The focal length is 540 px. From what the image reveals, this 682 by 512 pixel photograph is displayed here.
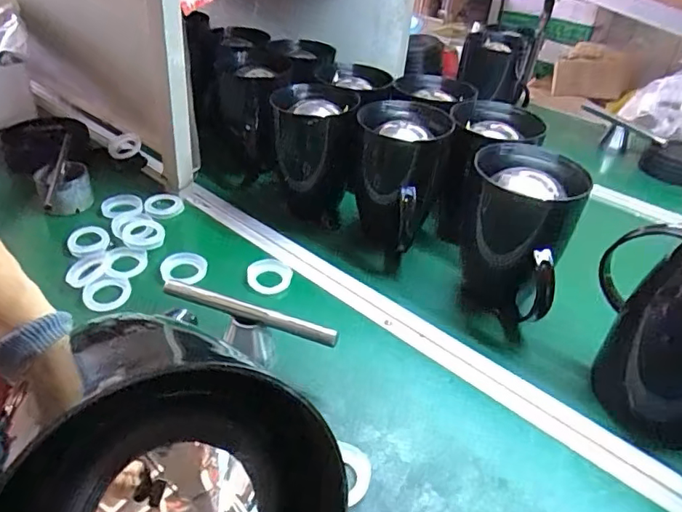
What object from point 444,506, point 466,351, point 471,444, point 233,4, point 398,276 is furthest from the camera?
point 233,4

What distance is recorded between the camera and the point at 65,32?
1.019 metres

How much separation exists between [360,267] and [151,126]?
0.435 meters

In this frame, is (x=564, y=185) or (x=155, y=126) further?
(x=155, y=126)

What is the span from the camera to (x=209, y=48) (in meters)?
0.911

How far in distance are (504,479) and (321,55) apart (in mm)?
746

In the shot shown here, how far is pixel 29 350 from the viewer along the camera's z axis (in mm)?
341

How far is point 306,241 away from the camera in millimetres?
782

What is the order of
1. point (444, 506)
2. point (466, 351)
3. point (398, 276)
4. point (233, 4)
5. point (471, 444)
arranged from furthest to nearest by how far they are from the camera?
point (233, 4) → point (398, 276) → point (466, 351) → point (471, 444) → point (444, 506)

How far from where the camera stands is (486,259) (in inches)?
27.68

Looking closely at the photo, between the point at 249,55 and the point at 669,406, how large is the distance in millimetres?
814

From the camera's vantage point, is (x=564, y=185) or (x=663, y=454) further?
(x=564, y=185)

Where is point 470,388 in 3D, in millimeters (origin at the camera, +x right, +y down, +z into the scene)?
(140, 144, 608)

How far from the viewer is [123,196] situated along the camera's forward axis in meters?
0.840

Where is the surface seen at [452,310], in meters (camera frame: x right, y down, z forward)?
(0.144, 0.070, 0.717)

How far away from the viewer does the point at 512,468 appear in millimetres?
529

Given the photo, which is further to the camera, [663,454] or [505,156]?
[505,156]

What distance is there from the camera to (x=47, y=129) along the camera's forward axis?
35.95 inches

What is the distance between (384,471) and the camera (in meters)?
0.516

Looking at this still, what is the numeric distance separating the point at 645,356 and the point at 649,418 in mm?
65

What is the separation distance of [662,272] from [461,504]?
29.2 cm

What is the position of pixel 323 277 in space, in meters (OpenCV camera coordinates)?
(-0.024, 0.028, 0.726)

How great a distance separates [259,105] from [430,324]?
1.467 feet
